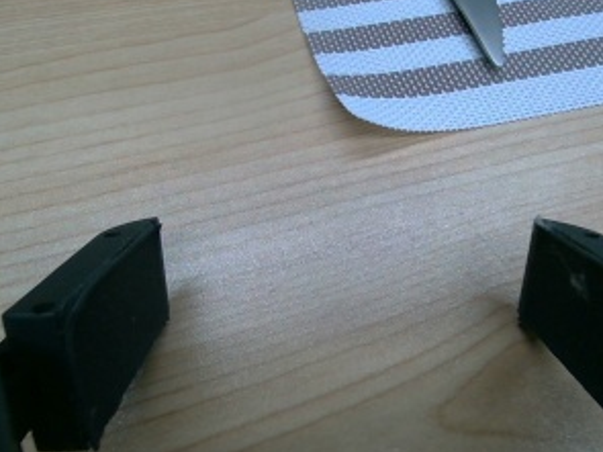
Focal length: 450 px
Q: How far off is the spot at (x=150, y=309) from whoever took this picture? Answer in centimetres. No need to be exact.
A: 8 centimetres
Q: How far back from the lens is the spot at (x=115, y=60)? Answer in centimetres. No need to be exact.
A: 14 centimetres
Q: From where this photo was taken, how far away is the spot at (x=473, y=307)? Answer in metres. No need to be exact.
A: 0.10 metres
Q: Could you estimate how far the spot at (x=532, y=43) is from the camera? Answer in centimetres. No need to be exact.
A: 14 centimetres
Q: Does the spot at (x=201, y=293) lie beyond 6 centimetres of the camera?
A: yes
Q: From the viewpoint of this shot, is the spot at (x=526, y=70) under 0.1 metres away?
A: no
